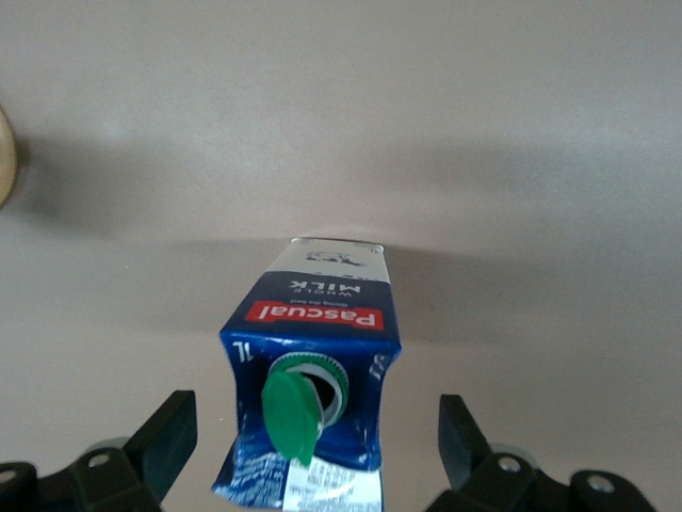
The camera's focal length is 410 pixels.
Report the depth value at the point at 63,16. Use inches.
The depth is 11.9 in.
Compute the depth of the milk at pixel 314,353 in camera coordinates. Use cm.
15.1 cm, roughly.
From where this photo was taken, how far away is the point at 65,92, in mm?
Maybe 315 mm.
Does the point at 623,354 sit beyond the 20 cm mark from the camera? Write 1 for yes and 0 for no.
1
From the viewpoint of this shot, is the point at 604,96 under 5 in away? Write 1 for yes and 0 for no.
0
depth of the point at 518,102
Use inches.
Its depth is about 12.0 in.
